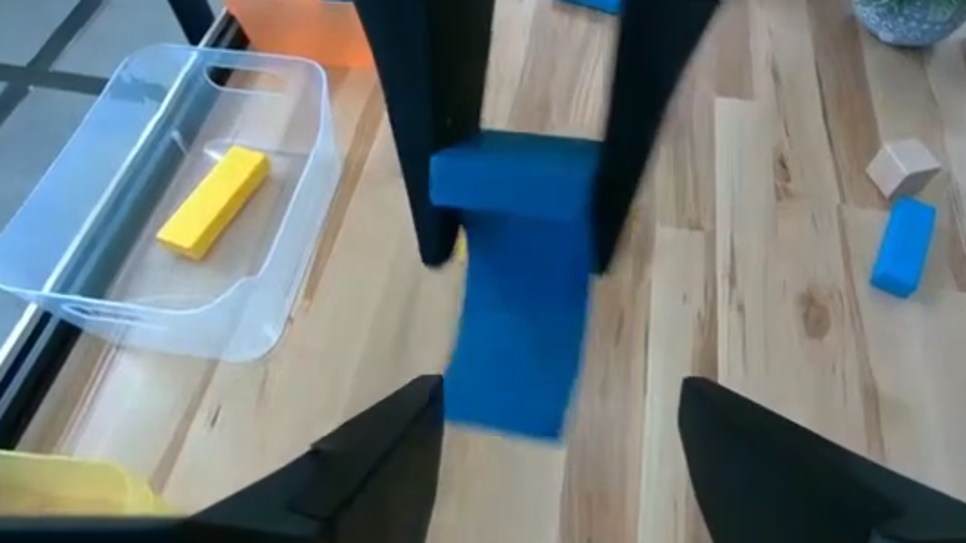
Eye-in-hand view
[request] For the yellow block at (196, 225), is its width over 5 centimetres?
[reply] nope
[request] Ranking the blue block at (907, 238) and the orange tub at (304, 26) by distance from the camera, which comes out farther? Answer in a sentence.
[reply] Of the blue block at (907, 238) and the orange tub at (304, 26), the more distant from the viewpoint is the orange tub.
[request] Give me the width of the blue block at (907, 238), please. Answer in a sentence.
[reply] A grasp on the blue block at (907, 238) requires a jaw opening of about 3 centimetres.
